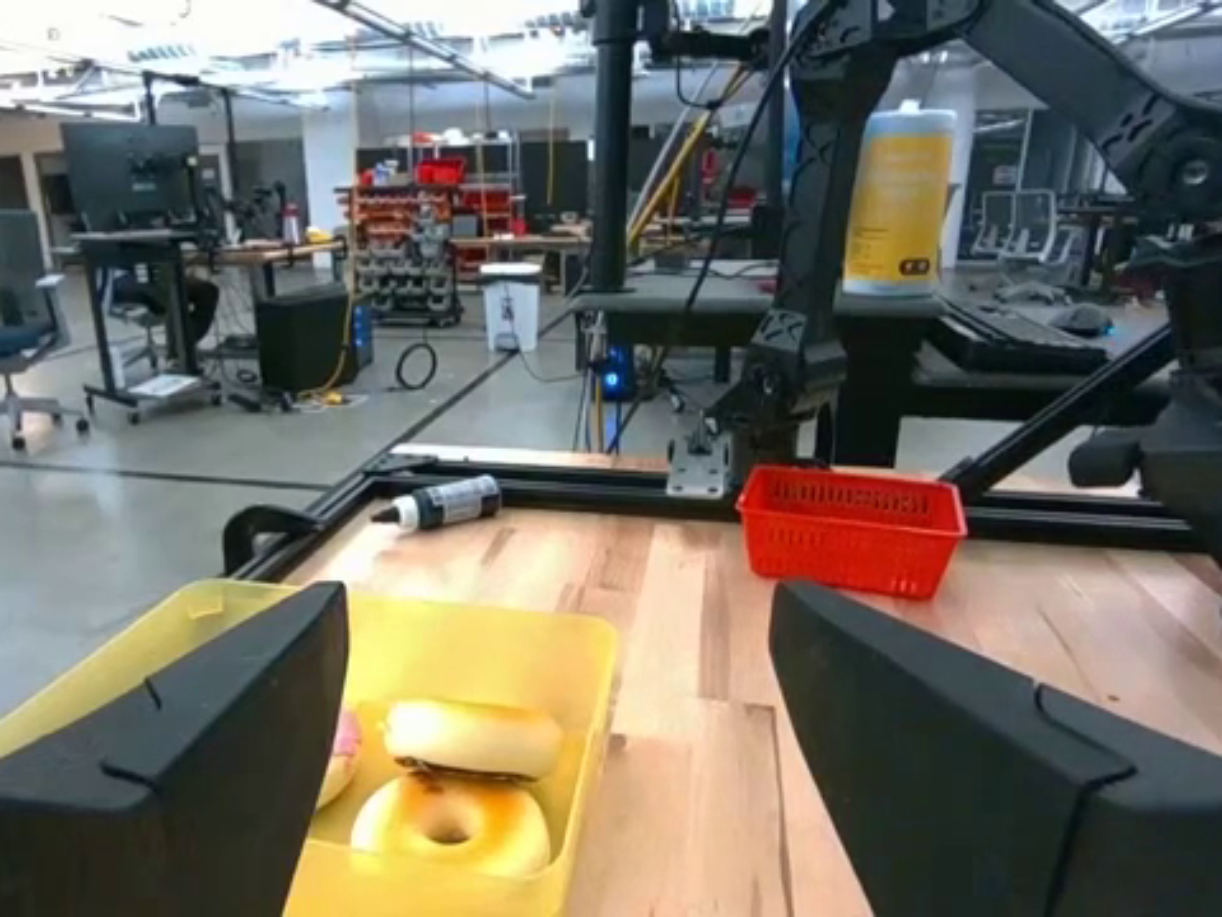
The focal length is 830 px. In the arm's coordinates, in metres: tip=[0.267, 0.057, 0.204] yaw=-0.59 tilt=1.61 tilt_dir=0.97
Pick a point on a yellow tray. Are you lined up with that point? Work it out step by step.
Yellow tray: pixel (428, 648)
Spot straight below the gripper: below the picture
Gap right in the picture ~ -0.054 m
Gap up in the picture ~ 0.318 m
Picture right, in the arm's axes = (cos(yaw), sin(yaw)) = (cos(-0.59), sin(-0.59)) = (0.831, -0.556)
Picture up, in the arm's axes = (-sin(yaw), cos(yaw)) = (0.556, 0.831)
Move = gap right * picture right + gap up * picture up = -0.054 * (0.831, -0.556) + 0.318 * (0.556, 0.831) = (0.132, 0.294) m
Target = tip + move = (0.267, 0.057) + (0.132, 0.294) = (0.399, 0.351) m
Distance to move = sqrt(0.132**2 + 0.294**2) = 0.322 m
Lined up (within 0.02 m)? 0.322 >= 0.02, so no
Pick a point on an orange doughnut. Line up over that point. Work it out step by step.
Orange doughnut: pixel (464, 824)
Spot straight below the gripper: below the picture
Gap right in the picture ~ -0.030 m
Gap up in the picture ~ 0.185 m
Picture right, in the arm's axes = (cos(yaw), sin(yaw)) = (cos(-0.59), sin(-0.59)) = (0.831, -0.556)
Picture up, in the arm's axes = (-sin(yaw), cos(yaw)) = (0.556, 0.831)
Move = gap right * picture right + gap up * picture up = -0.030 * (0.831, -0.556) + 0.185 * (0.556, 0.831) = (0.078, 0.170) m
Target = tip + move = (0.267, 0.057) + (0.078, 0.170) = (0.345, 0.227) m
Distance to move = sqrt(0.078**2 + 0.170**2) = 0.187 m
Lined up to begin with (within 0.02 m)? 0.187 >= 0.02, so no
